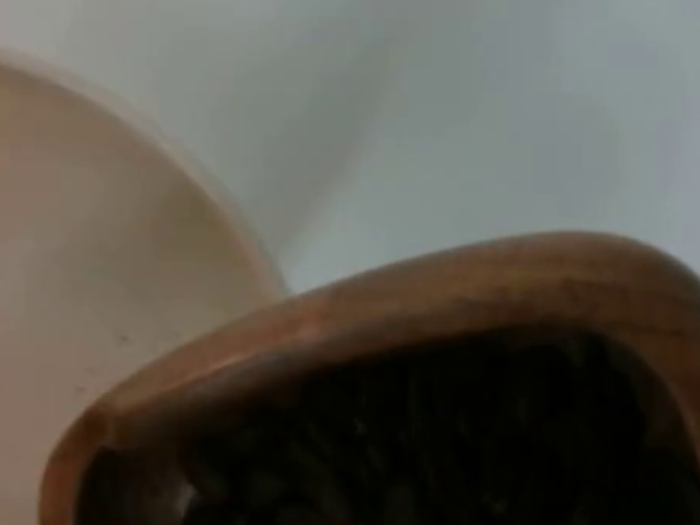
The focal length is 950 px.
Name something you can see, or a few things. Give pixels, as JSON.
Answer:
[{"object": "cup", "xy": [484, 307]}]

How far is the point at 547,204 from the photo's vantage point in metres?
0.347

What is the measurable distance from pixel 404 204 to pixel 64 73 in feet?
0.415

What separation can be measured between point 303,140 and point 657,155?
0.129 m

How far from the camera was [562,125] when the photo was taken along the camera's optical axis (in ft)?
1.139

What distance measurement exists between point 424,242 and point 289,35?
89mm

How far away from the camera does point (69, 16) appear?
0.338 meters

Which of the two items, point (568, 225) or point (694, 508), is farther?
point (568, 225)

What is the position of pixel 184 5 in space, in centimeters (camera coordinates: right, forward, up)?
(-5.9, 34.0, 9.2)

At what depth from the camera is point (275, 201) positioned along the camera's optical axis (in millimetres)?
340

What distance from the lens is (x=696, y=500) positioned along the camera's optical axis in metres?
0.103

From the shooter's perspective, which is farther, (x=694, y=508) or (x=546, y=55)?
(x=546, y=55)

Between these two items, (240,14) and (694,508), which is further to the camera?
(240,14)

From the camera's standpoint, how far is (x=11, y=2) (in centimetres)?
33.7

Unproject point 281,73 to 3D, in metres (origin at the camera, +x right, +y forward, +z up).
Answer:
(-0.025, 0.342, 0.068)

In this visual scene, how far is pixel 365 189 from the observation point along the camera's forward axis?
34.3 centimetres

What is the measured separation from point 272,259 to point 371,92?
0.071 metres

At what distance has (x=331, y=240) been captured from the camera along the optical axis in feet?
1.122
